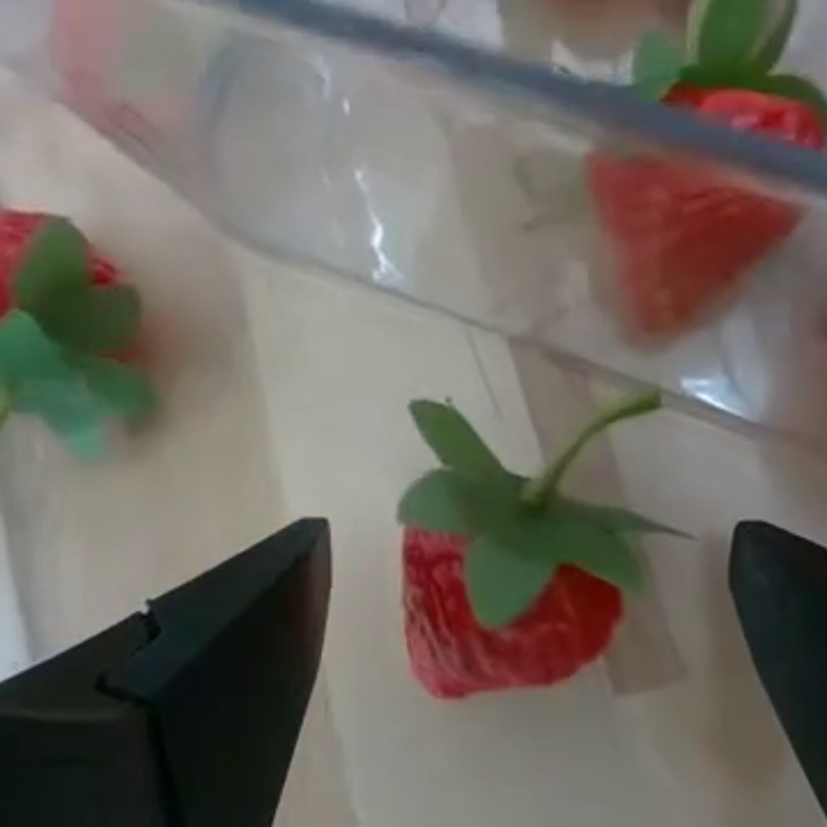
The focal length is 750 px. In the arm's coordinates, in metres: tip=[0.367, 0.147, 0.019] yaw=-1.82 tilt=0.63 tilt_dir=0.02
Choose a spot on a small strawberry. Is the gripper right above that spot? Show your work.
Small strawberry: pixel (518, 554)
Where the gripper would land: (534, 551)
Error right in the picture ≈ 0.000 m
Error up in the picture ≈ -0.003 m
Picture right, in the arm's axes = (cos(yaw), sin(yaw)) = (cos(-1.82), sin(-1.82)) = (-0.247, -0.969)
Picture up, in the arm's axes = (-sin(yaw), cos(yaw)) = (0.969, -0.247)
Move = error right * picture right + error up * picture up = 0.000 * (-0.247, -0.969) + (-0.003) * (0.969, -0.247) = (-0.003, 0.001) m
New position = tip + move = (0.367, 0.147) + (-0.003, 0.001) = (0.364, 0.148) m
Length of the move = sqrt((-0.003)^2 + 0.001^2) = 0.003 m
Lined up (within 0.02 m)? 0.003 < 0.02, so yes
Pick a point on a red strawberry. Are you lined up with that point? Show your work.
Red strawberry: pixel (692, 226)
Where the gripper would land: (534, 551)
Error right in the picture ≈ 0.025 m
Error up in the picture ≈ 0.044 m
Picture right, in the arm's axes = (cos(yaw), sin(yaw)) = (cos(-1.82), sin(-1.82)) = (-0.247, -0.969)
Picture up, in the arm's axes = (-sin(yaw), cos(yaw)) = (0.969, -0.247)
Move = error right * picture right + error up * picture up = 0.025 * (-0.247, -0.969) + 0.044 * (0.969, -0.247) = (0.036, -0.035) m
New position = tip + move = (0.367, 0.147) + (0.036, -0.035) = (0.403, 0.112) m
Length of the move = sqrt(0.036^2 + (-0.035)^2) = 0.050 m
Lined up (within 0.02 m)? 0.050 >= 0.02, so no
